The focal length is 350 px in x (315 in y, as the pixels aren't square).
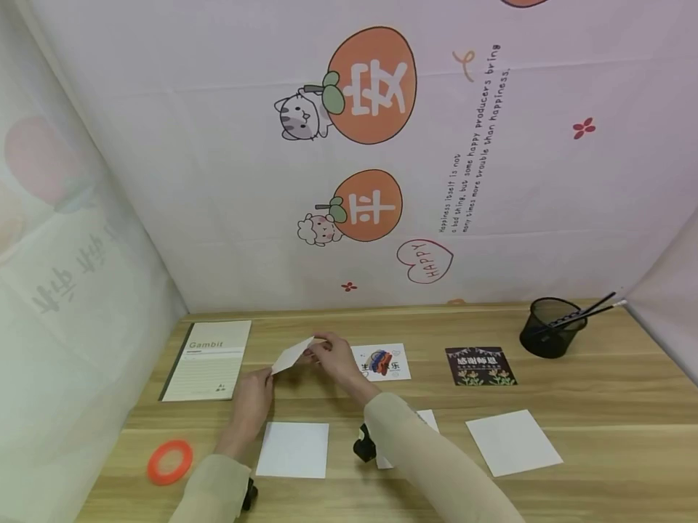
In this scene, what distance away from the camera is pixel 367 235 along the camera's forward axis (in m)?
0.66

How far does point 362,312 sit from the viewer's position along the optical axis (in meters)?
0.84

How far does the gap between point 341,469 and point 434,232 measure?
0.47m

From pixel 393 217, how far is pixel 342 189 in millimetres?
114

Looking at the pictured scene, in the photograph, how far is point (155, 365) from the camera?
2.308 ft

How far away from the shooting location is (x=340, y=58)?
0.45 m

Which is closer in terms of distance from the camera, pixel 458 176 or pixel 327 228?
pixel 458 176

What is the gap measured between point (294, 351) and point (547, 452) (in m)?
0.44

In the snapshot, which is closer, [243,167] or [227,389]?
[243,167]

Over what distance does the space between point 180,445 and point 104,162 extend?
543mm

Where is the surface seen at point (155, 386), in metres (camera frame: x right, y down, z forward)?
(-0.382, 0.276, 0.662)

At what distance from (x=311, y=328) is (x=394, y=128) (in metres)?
0.52

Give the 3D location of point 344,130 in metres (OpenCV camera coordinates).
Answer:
(-0.007, -0.219, 0.518)

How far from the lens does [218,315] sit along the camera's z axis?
0.83 meters

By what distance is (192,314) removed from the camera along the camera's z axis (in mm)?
825

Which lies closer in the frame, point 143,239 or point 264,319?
point 143,239

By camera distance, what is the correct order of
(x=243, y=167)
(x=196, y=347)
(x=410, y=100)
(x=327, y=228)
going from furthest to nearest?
(x=196, y=347)
(x=327, y=228)
(x=243, y=167)
(x=410, y=100)

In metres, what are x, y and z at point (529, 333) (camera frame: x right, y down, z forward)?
(0.365, 0.163, 0.725)

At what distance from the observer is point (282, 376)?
68.3 centimetres

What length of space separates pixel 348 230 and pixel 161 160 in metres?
0.34

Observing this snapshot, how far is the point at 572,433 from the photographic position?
569 millimetres

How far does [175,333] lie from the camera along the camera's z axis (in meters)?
0.77

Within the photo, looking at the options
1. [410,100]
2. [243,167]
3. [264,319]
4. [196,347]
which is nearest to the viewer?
[410,100]
